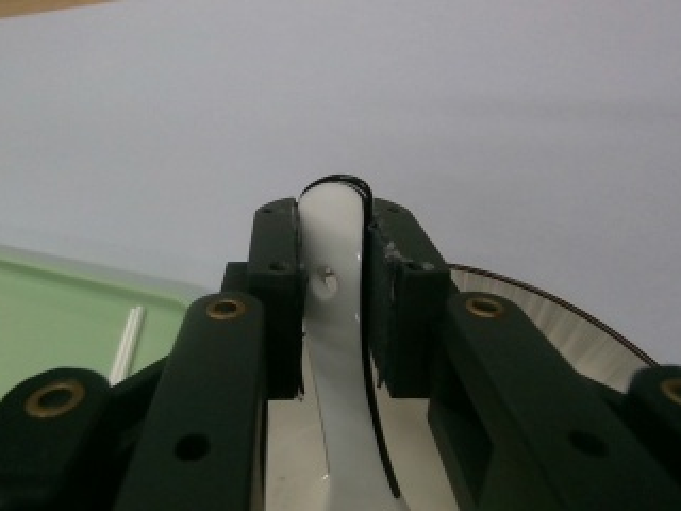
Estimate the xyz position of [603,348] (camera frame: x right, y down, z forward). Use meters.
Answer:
(0.073, 0.026, 0.135)

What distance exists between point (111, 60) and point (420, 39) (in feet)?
0.749

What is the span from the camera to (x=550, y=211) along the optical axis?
181 mm

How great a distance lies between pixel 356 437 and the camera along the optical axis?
0.091 metres

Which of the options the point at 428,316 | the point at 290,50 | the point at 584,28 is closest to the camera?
the point at 428,316

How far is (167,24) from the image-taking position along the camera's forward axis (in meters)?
0.324

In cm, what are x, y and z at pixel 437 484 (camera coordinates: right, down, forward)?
(2.9, 6.9, 14.2)

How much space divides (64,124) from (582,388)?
13.91 inches

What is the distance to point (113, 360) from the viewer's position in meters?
0.208

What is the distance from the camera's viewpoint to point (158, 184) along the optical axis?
254 mm

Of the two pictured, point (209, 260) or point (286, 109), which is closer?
point (209, 260)

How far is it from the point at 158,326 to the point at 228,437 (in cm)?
17.4

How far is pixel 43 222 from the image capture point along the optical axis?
0.891 ft

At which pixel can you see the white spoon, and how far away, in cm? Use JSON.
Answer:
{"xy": [328, 265], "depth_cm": 10.0}

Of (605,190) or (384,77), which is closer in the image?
(605,190)

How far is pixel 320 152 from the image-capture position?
22.8cm

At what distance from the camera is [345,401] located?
93mm
